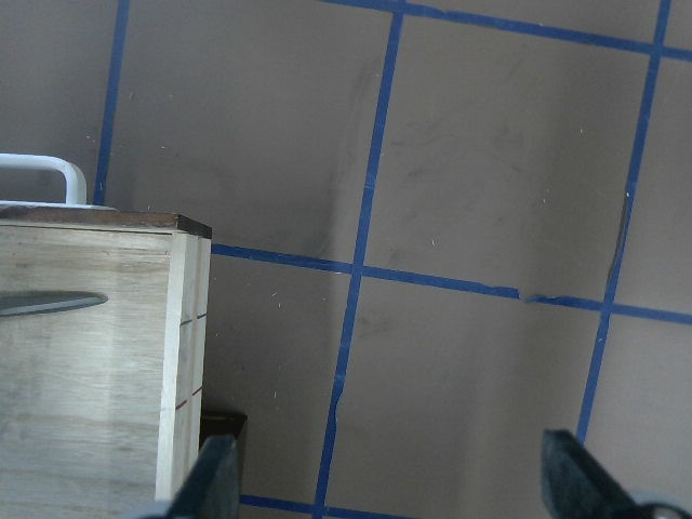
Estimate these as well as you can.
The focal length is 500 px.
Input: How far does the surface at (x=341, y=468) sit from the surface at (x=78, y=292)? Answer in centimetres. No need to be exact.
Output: 29
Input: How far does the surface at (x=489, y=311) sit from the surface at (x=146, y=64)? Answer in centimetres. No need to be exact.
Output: 38
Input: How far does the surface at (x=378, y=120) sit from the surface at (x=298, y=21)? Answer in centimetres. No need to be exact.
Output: 11
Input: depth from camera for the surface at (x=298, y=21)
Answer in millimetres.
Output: 445
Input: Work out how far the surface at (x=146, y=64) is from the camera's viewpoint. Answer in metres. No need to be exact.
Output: 0.45
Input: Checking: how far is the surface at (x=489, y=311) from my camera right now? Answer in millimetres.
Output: 471
